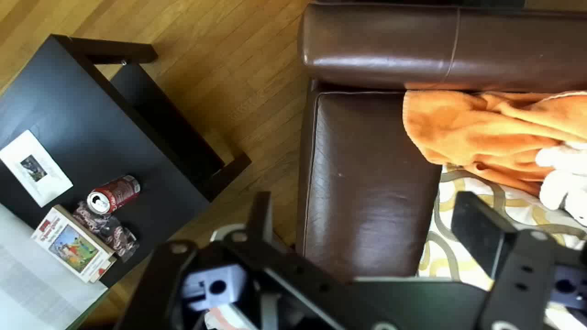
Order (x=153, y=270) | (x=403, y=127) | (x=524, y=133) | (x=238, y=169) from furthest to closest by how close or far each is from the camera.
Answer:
(x=238, y=169) > (x=403, y=127) > (x=524, y=133) > (x=153, y=270)

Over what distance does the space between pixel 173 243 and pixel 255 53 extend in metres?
1.193

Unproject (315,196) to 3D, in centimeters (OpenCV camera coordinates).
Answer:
(4.8, 7.7, 84.5)

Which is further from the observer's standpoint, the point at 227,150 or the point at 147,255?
the point at 227,150

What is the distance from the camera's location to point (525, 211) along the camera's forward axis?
24.67 inches

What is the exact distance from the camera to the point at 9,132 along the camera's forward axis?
30.63 inches

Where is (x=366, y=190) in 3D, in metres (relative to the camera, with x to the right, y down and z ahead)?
(0.173, 0.060, 0.824)

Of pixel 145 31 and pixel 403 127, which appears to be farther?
pixel 145 31

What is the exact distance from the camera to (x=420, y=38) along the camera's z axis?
1.832ft

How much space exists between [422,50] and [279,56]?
727 mm

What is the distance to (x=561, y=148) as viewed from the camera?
0.612 m

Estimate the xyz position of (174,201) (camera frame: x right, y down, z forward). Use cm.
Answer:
(-28.2, 8.2, 77.9)

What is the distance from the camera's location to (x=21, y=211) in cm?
83.5

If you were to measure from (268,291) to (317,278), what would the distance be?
1.5cm

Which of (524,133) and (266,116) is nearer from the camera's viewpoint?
(524,133)

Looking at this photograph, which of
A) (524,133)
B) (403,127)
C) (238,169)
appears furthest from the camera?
(238,169)

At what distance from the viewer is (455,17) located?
54.5 cm

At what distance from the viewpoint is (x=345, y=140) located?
0.793m

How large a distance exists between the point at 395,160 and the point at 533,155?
26.6cm

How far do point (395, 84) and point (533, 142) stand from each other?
269 mm

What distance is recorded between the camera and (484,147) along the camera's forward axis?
0.626 metres

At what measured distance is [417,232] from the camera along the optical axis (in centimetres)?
84.0

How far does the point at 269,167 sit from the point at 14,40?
1100 millimetres
